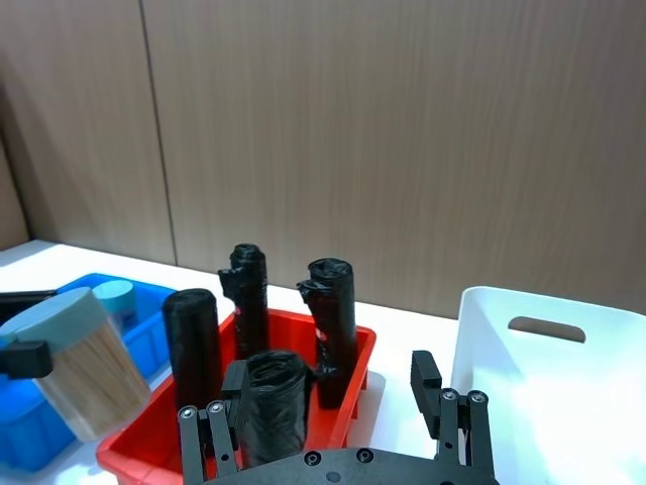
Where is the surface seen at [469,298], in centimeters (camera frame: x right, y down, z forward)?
(17.0, 6.4, 45.4)

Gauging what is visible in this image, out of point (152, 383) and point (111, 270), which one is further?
point (111, 270)

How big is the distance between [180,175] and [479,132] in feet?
1.598

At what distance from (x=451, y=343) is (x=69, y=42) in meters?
0.783

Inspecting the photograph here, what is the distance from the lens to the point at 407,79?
0.515 metres

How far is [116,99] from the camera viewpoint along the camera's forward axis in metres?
0.677

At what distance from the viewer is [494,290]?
1.482 ft

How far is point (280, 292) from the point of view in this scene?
2.247 ft

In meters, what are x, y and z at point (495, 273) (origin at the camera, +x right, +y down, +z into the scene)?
(0.248, 0.043, 0.564)

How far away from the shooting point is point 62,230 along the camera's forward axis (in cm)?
84.2

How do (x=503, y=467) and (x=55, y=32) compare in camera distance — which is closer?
(x=503, y=467)

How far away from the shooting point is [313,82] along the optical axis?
22.02 inches

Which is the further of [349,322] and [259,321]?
[259,321]

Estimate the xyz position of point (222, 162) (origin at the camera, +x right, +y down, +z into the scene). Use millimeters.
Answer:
(-162, -133, 654)

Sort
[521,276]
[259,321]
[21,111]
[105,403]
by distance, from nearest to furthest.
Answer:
[105,403]
[259,321]
[521,276]
[21,111]

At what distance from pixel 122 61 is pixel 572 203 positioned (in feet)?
2.316

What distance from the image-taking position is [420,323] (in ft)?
1.968

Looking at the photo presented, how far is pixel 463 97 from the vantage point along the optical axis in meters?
0.500

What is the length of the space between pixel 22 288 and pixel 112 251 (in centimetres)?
17.2

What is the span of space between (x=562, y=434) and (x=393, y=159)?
0.380 m

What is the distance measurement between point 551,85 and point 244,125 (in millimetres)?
420

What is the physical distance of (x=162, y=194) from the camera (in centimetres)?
72.0

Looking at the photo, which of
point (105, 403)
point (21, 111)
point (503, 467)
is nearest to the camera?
point (105, 403)
